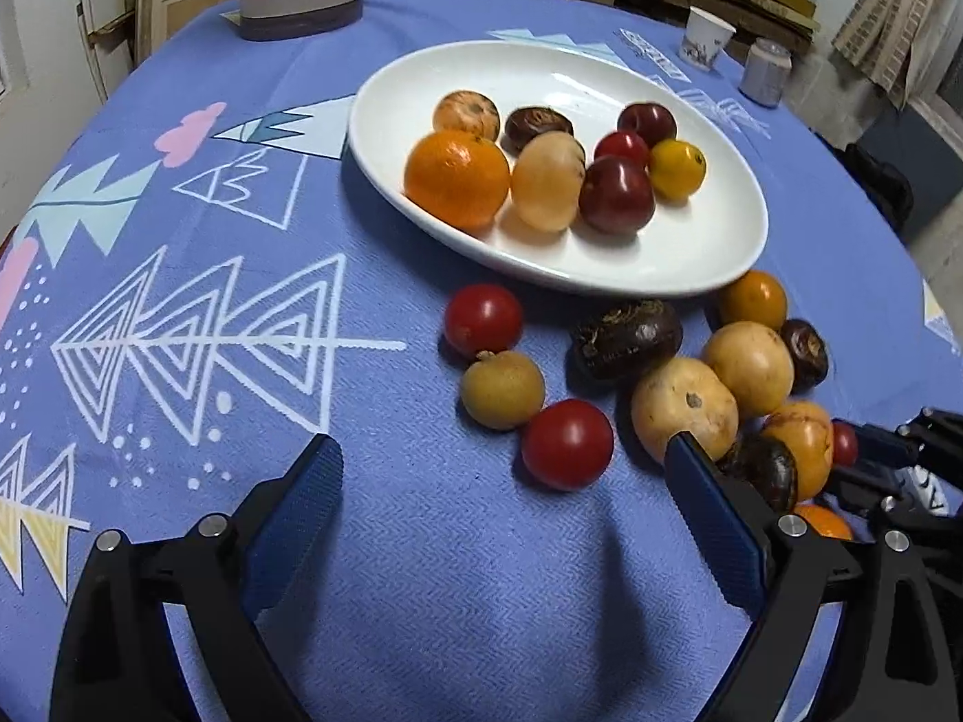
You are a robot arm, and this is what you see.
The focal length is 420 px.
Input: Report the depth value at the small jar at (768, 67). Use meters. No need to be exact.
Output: 0.42 m, roughly.
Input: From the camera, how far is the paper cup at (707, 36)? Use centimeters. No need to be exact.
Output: It's 44 cm away.
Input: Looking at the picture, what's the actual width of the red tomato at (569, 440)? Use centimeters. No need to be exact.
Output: Probably around 3 cm.
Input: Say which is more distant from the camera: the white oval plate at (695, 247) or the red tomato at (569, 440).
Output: The white oval plate lies farther out.
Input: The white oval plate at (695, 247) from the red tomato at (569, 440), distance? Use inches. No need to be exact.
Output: Straight line: 6 in.
